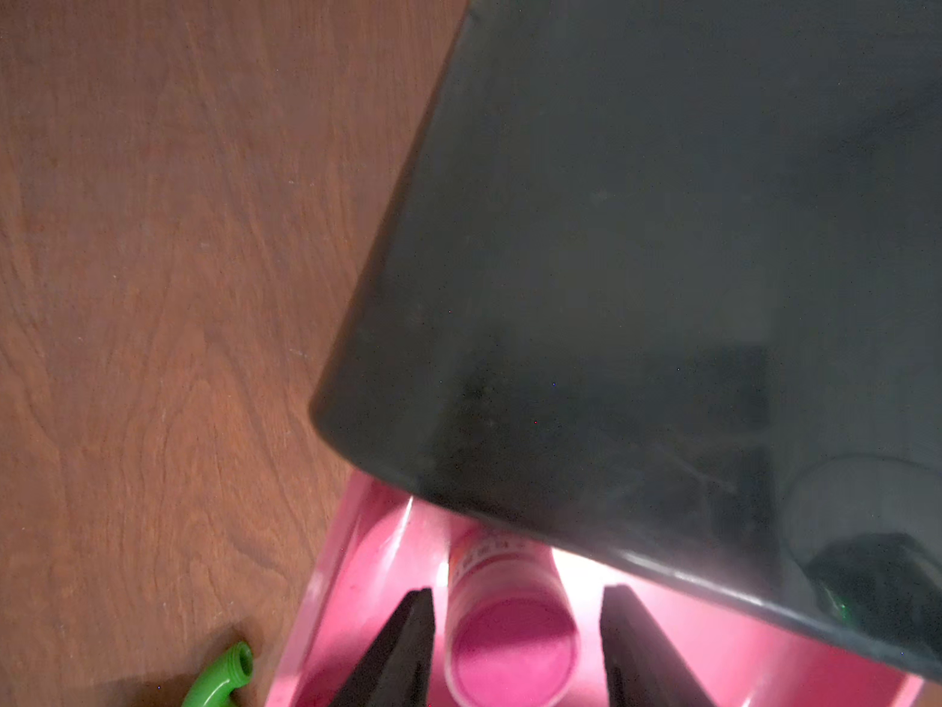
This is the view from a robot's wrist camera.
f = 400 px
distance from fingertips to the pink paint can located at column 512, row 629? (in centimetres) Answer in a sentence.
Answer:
The straight-line distance between the gripper tips and the pink paint can located at column 512, row 629 is 1.0cm.
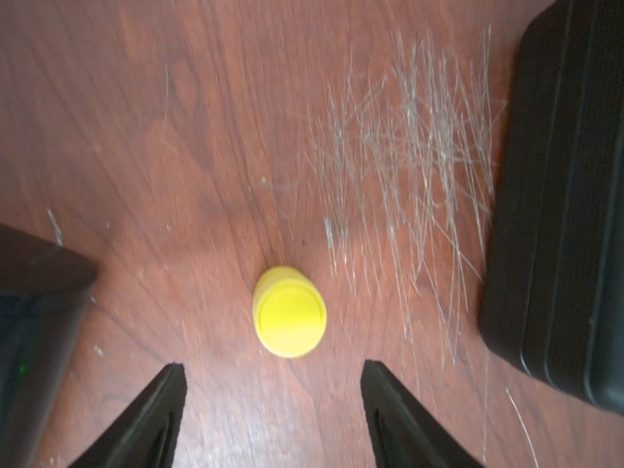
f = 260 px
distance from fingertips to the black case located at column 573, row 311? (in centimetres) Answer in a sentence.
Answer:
The straight-line distance between the gripper tips and the black case located at column 573, row 311 is 12.8cm.
